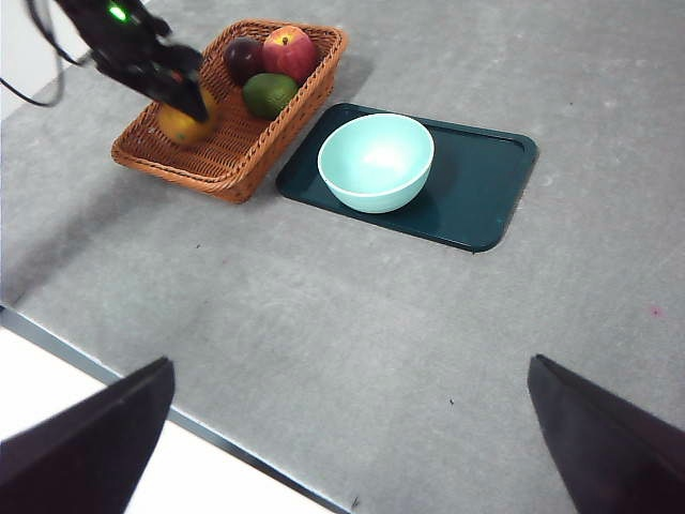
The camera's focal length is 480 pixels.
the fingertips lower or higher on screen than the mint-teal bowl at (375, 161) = Lower
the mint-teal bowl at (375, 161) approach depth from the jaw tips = 44.1 centimeters
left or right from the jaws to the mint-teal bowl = Right
